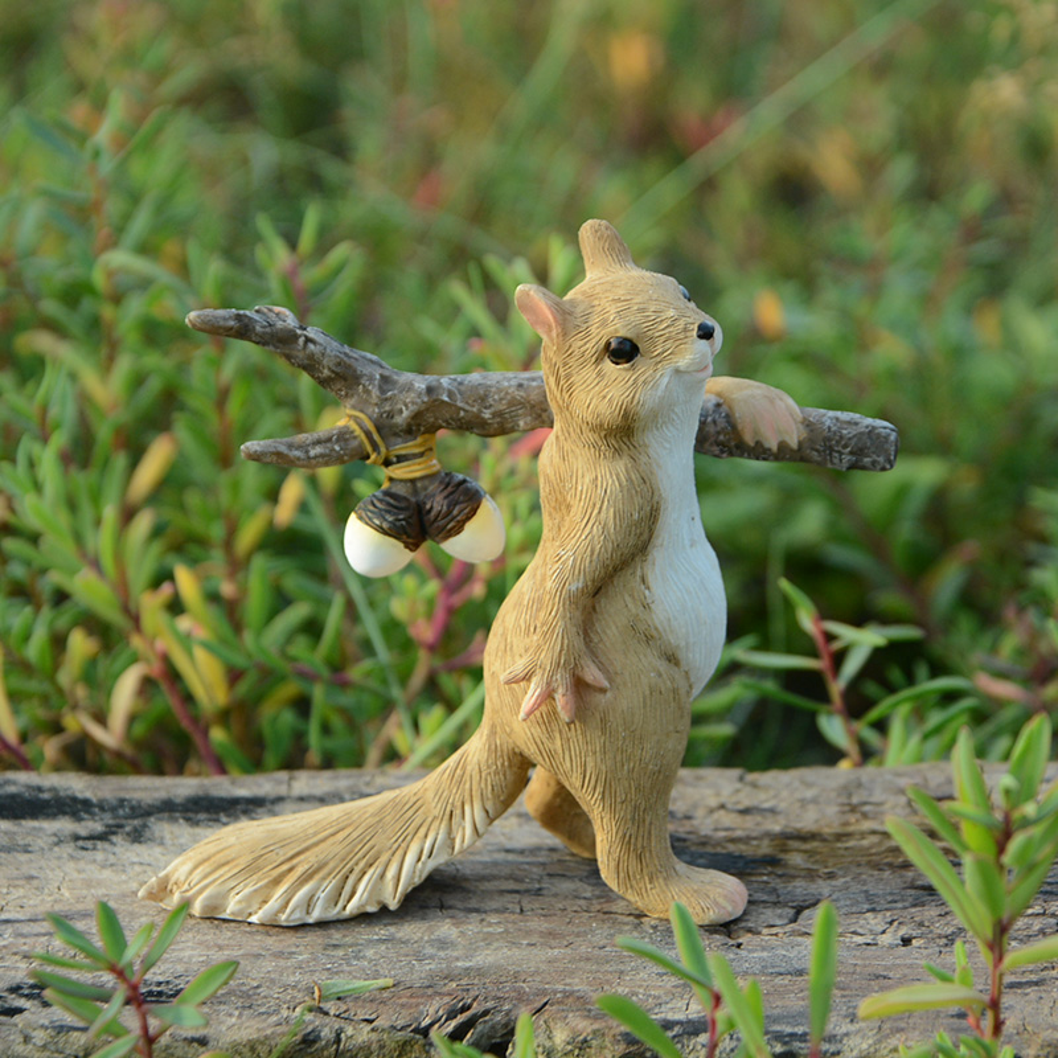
[request] Tell me the actual length of the tree branch prop located at 484,401. Give it in centimeters.
[reply] approximately 14.1 cm
[request] What's the camera's distance to the squirrel figurine located at 558,639? Give it in centimeters.
[reply] approximately 35.1 cm
[request] I need the actual distance from the tree branch prop located at 484,401 to the squirrel figurine located at 558,639, not the on-screen one. Give it in centimeters.
[reply] approximately 5.2 cm
